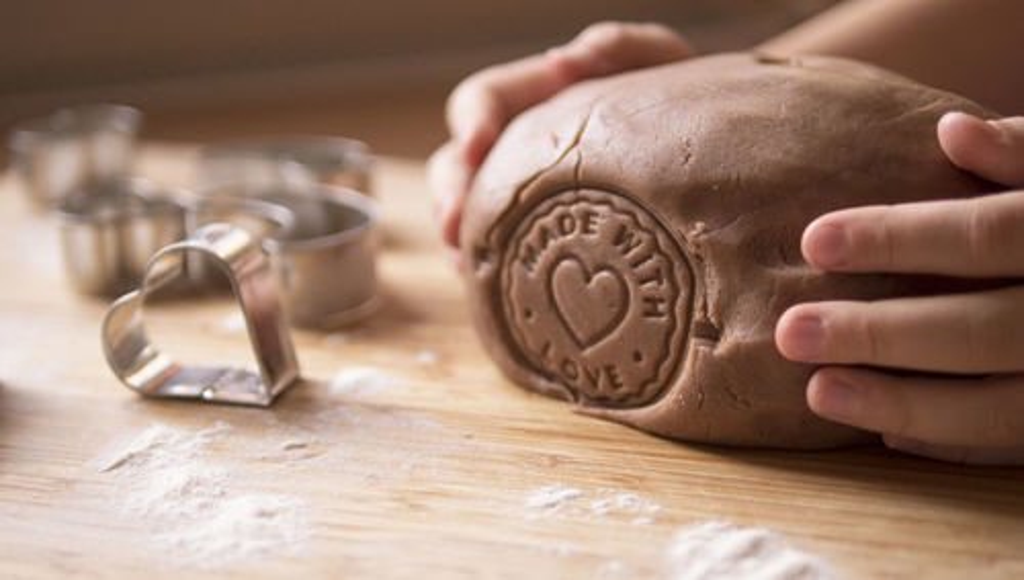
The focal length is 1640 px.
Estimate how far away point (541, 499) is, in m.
0.388
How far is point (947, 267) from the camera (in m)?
0.374
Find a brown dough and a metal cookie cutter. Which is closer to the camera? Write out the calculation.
Brown dough: pixel (691, 234), depth: about 38.9 cm
Metal cookie cutter: pixel (254, 312), depth: about 43.3 cm
Comparison: 38.9 < 43.3
Answer: brown dough
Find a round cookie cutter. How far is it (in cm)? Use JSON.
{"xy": [320, 251], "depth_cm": 48.5}
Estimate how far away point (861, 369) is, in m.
0.382
